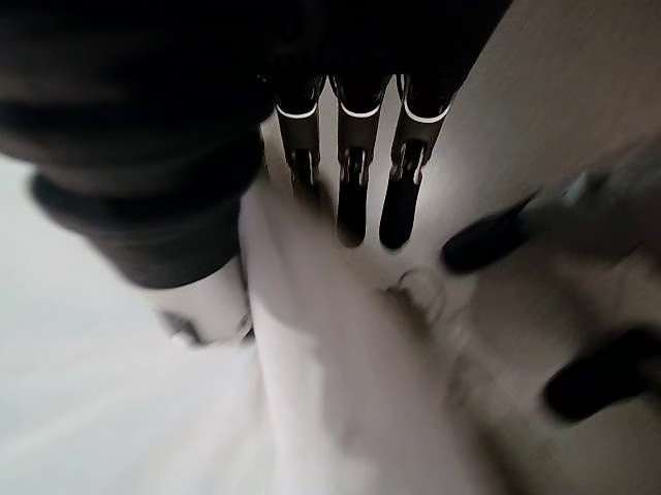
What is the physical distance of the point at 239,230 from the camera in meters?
0.13

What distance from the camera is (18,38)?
0.06 metres

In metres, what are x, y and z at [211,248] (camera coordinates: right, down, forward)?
(-0.038, -0.006, 0.120)

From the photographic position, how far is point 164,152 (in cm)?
6.5

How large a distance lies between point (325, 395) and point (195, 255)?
0.08 metres

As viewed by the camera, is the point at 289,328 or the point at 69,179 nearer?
the point at 69,179

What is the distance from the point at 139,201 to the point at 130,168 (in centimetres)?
1.7

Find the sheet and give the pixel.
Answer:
(342, 341)

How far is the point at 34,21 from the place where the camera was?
0.05 meters

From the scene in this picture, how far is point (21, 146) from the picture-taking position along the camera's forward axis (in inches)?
2.39

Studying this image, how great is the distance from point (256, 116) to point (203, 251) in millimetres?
65

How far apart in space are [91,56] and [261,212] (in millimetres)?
85

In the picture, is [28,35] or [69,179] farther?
[69,179]

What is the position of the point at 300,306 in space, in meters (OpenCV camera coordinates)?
(-0.007, 0.019, 0.143)

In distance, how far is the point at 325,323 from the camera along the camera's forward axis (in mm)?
146

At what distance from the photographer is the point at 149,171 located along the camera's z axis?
6.9cm

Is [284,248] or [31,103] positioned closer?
[31,103]

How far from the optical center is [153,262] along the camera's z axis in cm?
11.4
